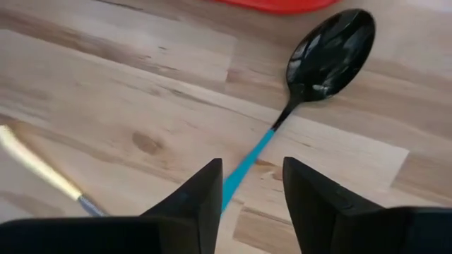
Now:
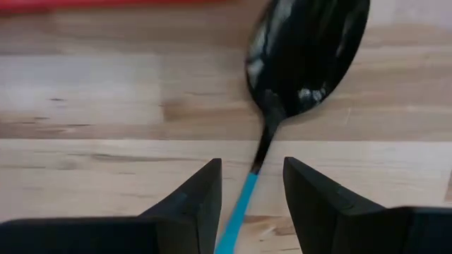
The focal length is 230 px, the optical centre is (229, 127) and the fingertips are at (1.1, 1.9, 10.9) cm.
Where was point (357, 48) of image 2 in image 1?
[362, 65]
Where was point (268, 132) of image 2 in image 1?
[289, 108]
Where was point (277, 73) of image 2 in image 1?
[308, 71]
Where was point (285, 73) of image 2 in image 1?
[312, 72]
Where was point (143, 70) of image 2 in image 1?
[223, 46]
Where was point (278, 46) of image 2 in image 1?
[314, 55]
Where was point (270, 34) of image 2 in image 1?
[308, 48]
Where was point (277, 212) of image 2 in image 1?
[278, 163]
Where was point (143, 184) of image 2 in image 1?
[196, 118]
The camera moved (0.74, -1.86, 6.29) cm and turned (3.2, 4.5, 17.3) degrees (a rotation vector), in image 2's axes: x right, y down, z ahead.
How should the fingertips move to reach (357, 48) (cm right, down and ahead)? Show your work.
Match in image 1: (362, 65)
Lens distortion: small
Without the rotation = (362, 65) rotated by (-3.2, -4.5, -17.3) degrees = (316, 48)
Parallax in x = 316 - 357 = -41 px
Pixels from centre = 316 - 229 = 87 px
Depth = (focal length * move right - pixels from centre * move ahead) / parallax = (230 * 0.74 - 87 * 6.29) / (-41) = (170.2 - 547.23) / (-41) = -377.03 / (-41) = 9.2 cm
Right of the camera = (x - centre x) * depth / focal length = (357 - 229) * 9.2 / 230 = 5.1 cm
Down from the camera = (y - centre y) * depth / focal length = (48 - 127) * 9.2 / 230 = -3.2 cm
Offset = (right, down, depth) - fingertips = (5.1, -3.2, 9.2) - (1.1, 1.9, 10.9) = (4.0, -5.1, -1.7) cm
Between the fingers? no
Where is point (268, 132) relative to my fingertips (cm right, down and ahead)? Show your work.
Match in image 1: (289, 108)
Lens distortion: small
Without the rotation = (289, 108) rotated by (-3.2, -4.5, -17.3) degrees = (264, 107)
Parallax in y = 107 - 132 = -25 px
Pixels from centre = 107 - 127 = -20 px
Depth = (focal length * move down - pixels from centre * move ahead) / parallax = (230 * (-1.86) - (-20) * 6.29) / (-25) = (-427.8 - (-125.8)) / (-25) = -302 / (-25) = 12.1 cm
Right of the camera = (x - centre x) * depth / focal length = (268 - 229) * 12.1 / 230 = 2.1 cm
Down from the camera = (y - centre y) * depth / focal length = (132 - 127) * 12.1 / 230 = 0.3 cm
Offset = (right, down, depth) - fingertips = (2.1, 0.3, 12.1) - (1.1, 1.9, 10.9) = (1.0, -1.6, 1.2) cm
Between the fingers? no
